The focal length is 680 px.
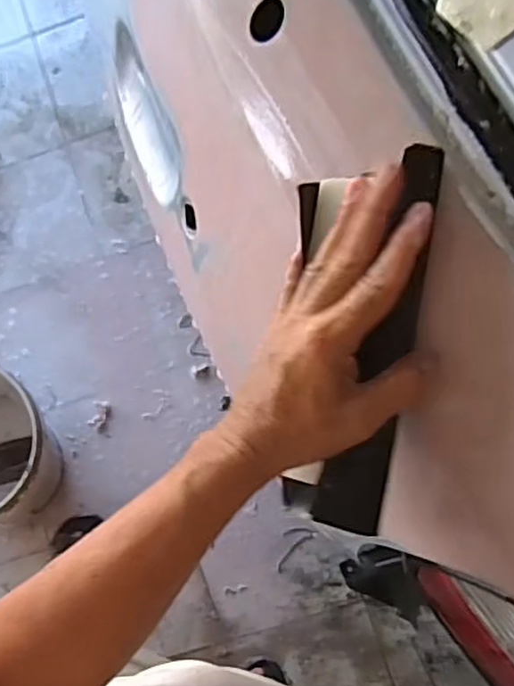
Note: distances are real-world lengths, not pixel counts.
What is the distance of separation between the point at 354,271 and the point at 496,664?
380 millimetres

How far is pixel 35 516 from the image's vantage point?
1374 millimetres

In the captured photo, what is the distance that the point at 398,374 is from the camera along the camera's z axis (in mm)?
431

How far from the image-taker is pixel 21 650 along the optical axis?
0.345 metres

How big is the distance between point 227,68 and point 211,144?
6.1cm

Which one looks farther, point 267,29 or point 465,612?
point 465,612

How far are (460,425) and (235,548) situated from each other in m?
1.012

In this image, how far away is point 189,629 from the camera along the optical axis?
135.8 centimetres

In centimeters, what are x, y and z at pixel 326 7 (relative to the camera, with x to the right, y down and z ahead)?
(3.5, -19.9, 50.2)

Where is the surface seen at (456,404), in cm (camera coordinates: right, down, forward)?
(12.1, 4.5, 46.1)

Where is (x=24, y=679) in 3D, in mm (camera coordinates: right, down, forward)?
(-132, 192, 345)

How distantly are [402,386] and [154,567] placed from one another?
18.3 cm

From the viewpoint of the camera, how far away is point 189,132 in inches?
24.49

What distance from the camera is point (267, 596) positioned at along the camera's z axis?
4.508 feet

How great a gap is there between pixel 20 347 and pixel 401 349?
124.1cm

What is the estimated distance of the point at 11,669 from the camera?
1.117 ft

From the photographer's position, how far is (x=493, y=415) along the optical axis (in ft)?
1.480

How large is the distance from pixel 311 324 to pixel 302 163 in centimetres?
13.5

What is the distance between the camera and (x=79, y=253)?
5.141 feet
